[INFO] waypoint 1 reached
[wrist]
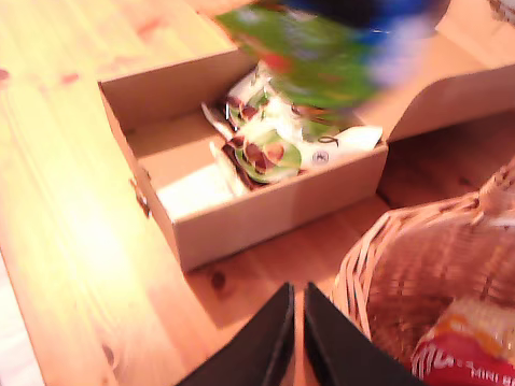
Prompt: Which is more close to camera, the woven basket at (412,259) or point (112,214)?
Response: That would be the woven basket at (412,259).

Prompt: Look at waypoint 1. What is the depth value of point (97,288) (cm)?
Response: 40.6 centimetres, roughly.

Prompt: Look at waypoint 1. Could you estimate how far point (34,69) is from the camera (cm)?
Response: About 60.8 centimetres from the camera.

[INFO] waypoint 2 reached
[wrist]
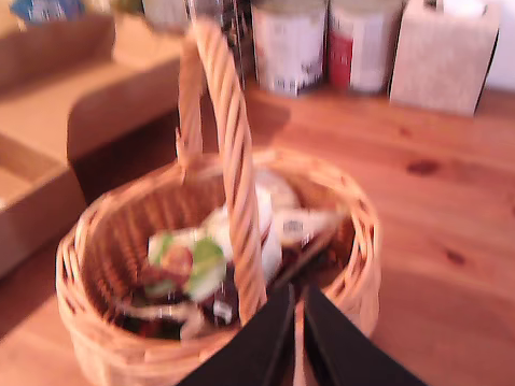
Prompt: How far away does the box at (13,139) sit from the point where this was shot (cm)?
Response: The box at (13,139) sits about 52.9 centimetres away.

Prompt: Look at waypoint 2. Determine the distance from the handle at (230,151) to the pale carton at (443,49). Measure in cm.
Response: 46.7 centimetres or so.

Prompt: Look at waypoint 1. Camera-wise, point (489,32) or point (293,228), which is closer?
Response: Point (293,228), by the look of it.

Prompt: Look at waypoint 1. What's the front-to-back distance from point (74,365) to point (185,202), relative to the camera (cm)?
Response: By about 9.8 centimetres.

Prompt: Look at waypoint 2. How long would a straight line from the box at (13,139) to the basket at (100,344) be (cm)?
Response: Approximately 33.4 centimetres.

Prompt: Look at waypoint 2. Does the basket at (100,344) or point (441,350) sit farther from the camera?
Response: Point (441,350) lies farther out.

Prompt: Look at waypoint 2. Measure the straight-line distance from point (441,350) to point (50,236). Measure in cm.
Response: Around 37.3 centimetres, point to point.

